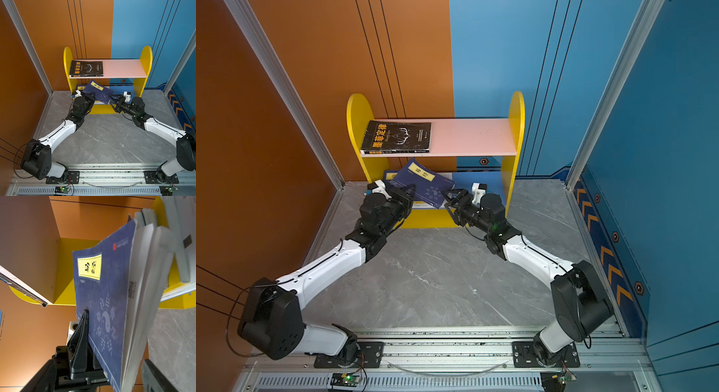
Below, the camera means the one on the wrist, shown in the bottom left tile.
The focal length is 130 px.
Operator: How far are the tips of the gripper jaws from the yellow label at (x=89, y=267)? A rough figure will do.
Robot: Distance is 0.13 metres.
